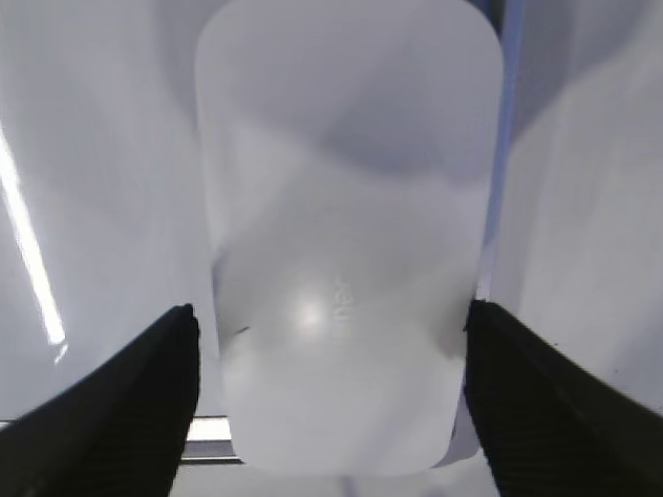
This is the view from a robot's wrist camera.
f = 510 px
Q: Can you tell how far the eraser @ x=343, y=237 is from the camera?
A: 11.3 centimeters
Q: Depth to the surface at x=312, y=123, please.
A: 10.4 centimeters
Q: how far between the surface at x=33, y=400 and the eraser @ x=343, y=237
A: 13.9 centimeters
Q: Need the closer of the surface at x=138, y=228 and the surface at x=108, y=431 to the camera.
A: The surface at x=108, y=431
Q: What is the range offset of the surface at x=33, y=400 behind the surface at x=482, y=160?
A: 7.7 centimeters
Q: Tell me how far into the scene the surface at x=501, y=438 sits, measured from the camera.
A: 10.2 centimeters
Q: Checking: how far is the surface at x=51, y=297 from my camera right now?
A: 16.4 centimeters
